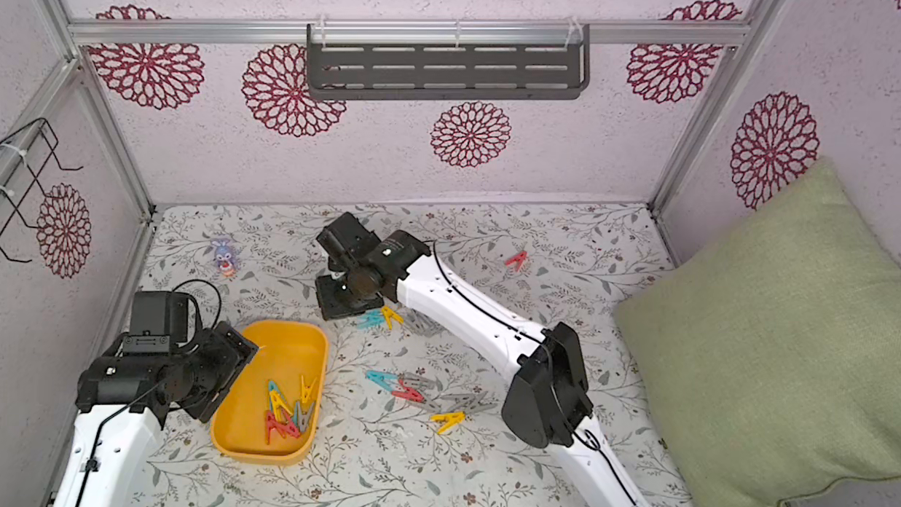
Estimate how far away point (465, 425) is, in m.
0.916
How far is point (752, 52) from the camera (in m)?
0.964
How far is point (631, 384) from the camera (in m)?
0.966
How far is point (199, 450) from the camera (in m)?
0.888
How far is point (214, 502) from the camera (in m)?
0.834
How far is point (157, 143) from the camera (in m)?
1.149
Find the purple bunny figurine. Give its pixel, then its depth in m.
(223, 258), 1.099 m
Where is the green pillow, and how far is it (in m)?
(796, 344), 0.707 m
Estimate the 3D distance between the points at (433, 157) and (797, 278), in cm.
69.4
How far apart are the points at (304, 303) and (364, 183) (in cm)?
33.7
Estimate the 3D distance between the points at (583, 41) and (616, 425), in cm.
66.0
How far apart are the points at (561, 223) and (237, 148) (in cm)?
73.2
